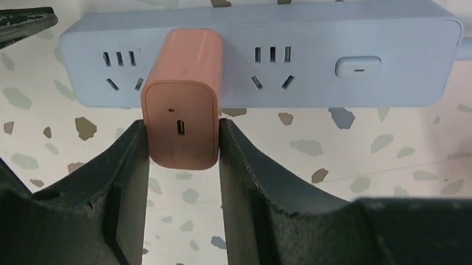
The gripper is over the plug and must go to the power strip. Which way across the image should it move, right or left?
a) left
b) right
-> b
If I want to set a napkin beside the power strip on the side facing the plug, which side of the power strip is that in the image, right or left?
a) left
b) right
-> a
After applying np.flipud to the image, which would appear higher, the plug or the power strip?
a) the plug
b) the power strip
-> a
